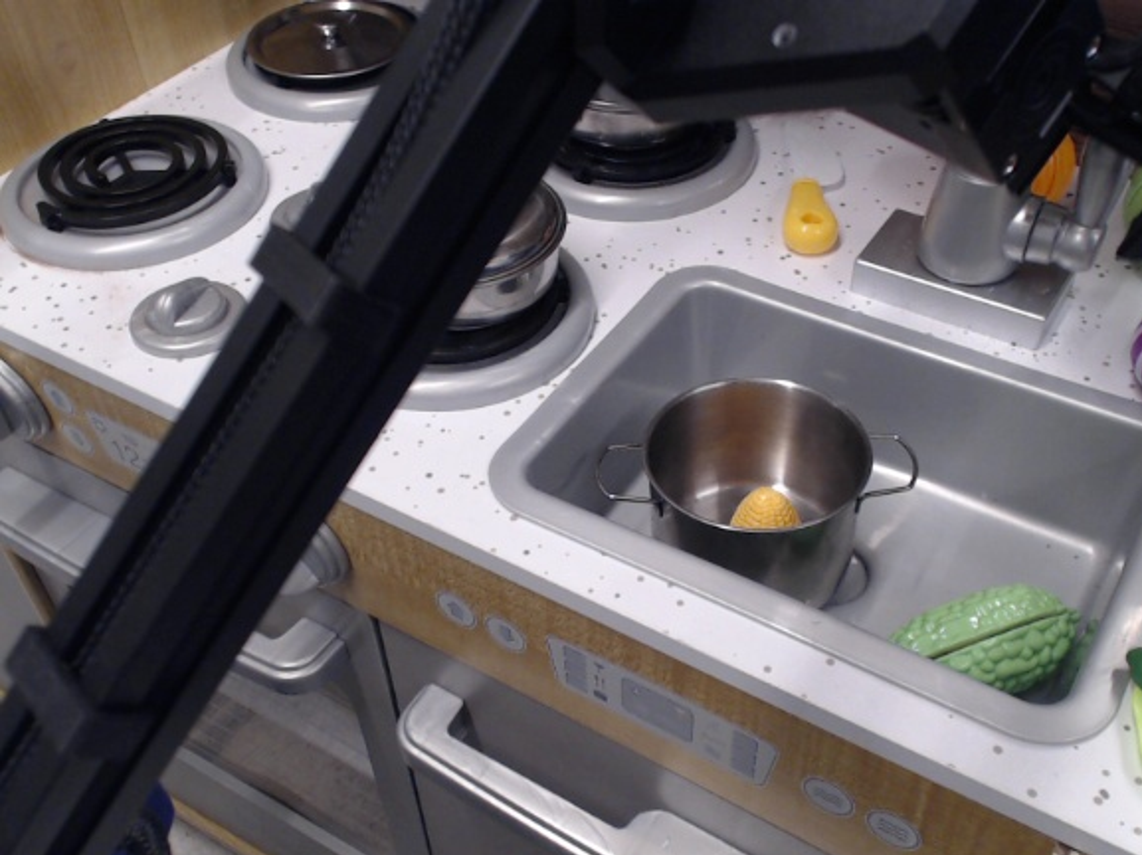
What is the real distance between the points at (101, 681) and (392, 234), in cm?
8.0
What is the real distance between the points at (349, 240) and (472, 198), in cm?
1.9
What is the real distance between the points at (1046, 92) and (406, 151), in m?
0.102
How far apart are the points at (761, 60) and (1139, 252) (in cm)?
37.4
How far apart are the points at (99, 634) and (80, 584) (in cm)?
1.0
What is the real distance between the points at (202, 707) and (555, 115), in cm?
10.9
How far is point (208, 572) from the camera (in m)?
0.180
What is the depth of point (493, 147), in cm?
17.4
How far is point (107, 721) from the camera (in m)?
0.182
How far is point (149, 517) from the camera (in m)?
0.183
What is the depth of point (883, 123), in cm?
21.0
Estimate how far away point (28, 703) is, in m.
0.187
